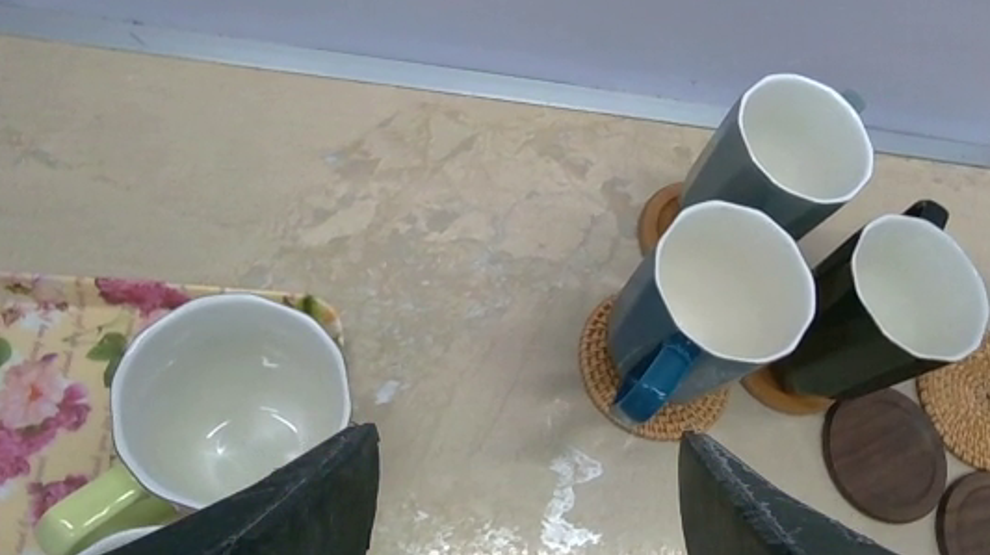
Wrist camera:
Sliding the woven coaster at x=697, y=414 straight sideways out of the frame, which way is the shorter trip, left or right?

Right.

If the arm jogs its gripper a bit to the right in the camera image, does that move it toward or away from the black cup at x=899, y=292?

Toward.

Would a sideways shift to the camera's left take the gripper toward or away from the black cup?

Away from.

